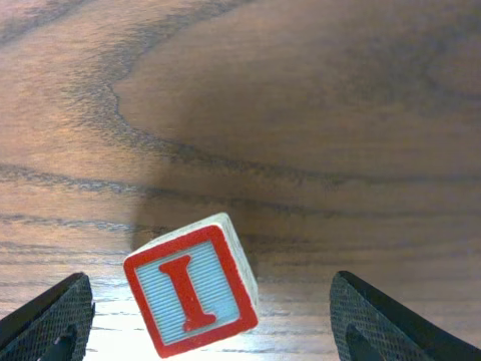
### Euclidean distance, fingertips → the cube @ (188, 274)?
The fingertips are 1.9 cm from the cube @ (188, 274).

